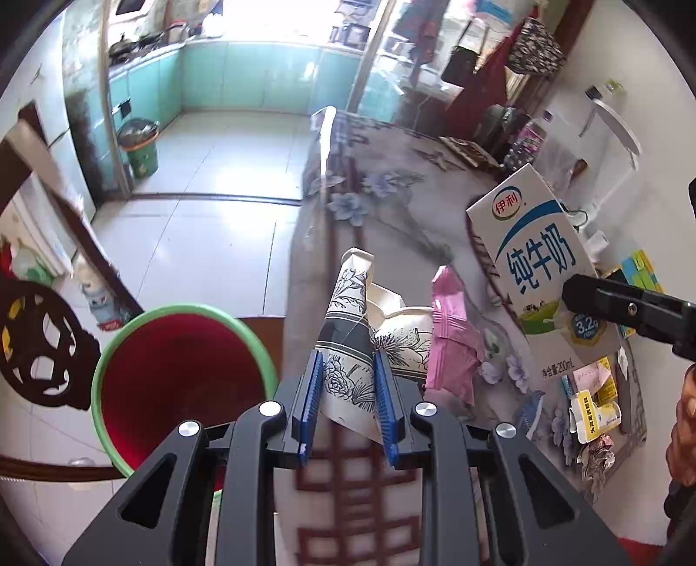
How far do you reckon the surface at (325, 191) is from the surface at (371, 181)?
About 9 cm.
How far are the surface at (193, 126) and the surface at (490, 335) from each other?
About 248 cm.
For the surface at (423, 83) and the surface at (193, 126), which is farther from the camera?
The surface at (193, 126).
